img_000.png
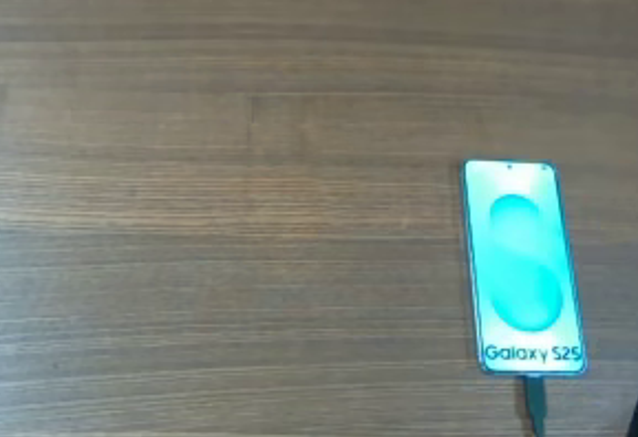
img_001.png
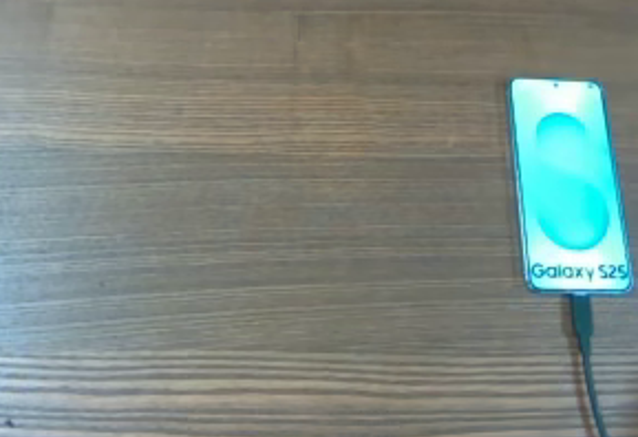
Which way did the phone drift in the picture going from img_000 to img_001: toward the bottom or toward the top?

toward the top

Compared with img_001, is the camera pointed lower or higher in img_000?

higher

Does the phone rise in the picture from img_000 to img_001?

yes

